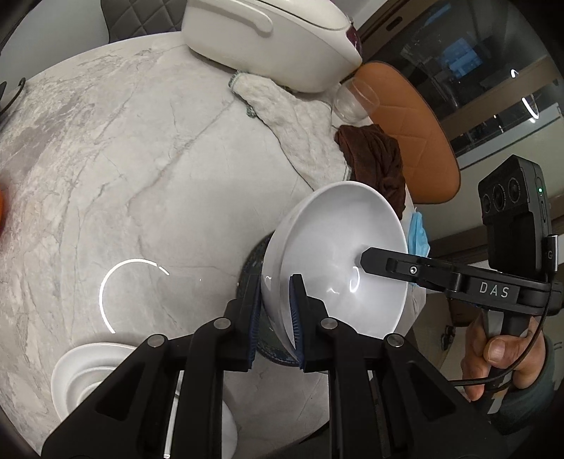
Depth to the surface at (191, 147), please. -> Roughly 0.252 metres from the viewpoint.
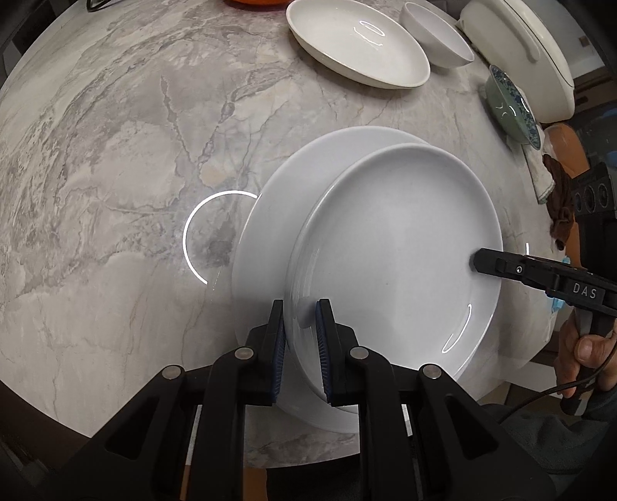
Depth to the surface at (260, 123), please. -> Roughly 0.150 metres from the viewpoint.
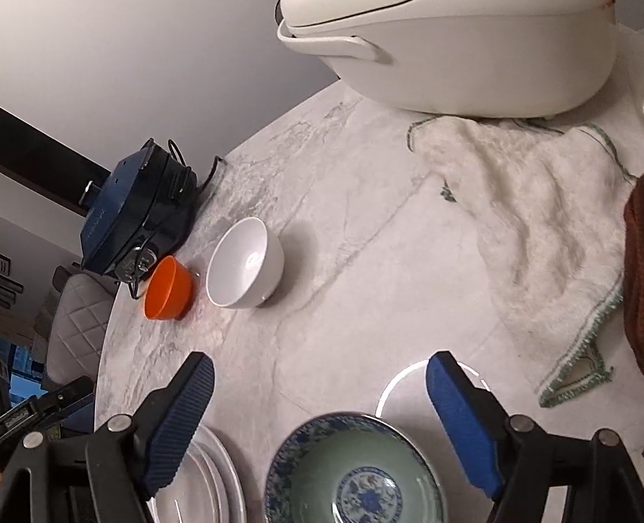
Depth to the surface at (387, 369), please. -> Roughly 0.259 metres from the viewpoint.
